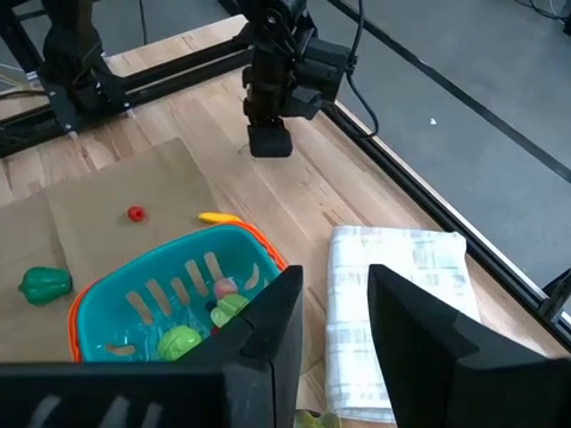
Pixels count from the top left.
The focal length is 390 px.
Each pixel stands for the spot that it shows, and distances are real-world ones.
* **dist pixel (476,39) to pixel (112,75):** 2.61 m
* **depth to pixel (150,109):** 0.77 m
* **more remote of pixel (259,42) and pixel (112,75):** pixel (112,75)
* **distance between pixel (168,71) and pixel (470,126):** 1.78 m
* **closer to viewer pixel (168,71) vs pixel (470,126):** pixel (168,71)
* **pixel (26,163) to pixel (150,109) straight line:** 0.23 m
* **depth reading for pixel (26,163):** 0.69 m
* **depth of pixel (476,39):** 2.56 m
